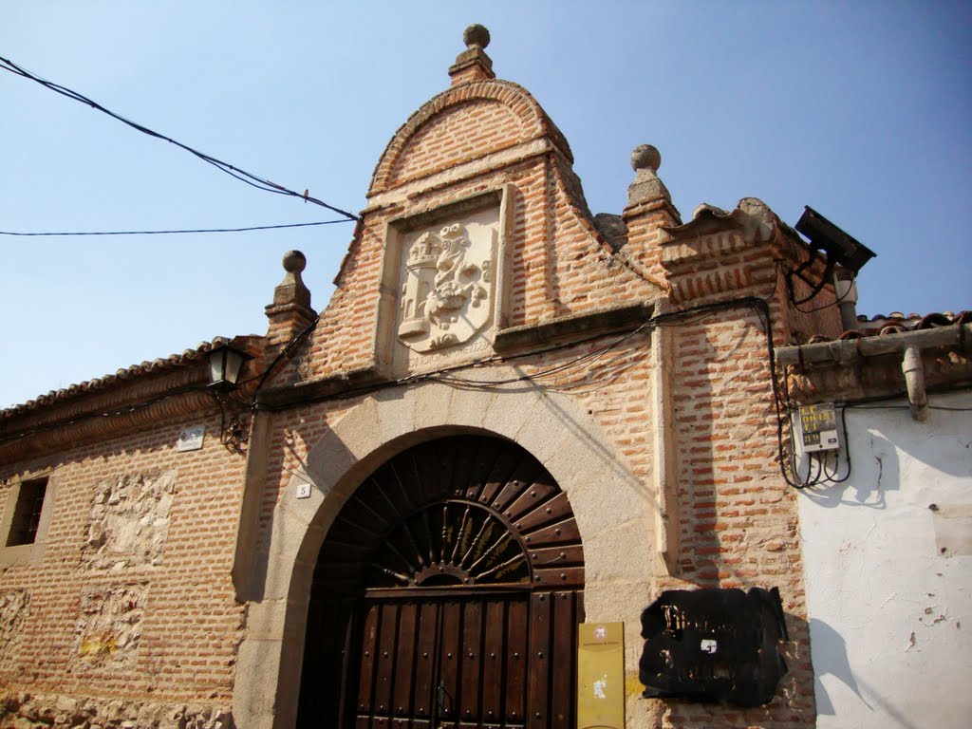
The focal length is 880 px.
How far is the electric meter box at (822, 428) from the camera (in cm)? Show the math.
Opposite edges: (816, 404), (822, 451)
Real size ≈ 26.6 cm
Size in pixels = √((822 − 816)² + (451 − 404)²) = 47 px
Depth = focal length × real size / size in pixels = 880 × 26.6 / 47 = 498.0 cm
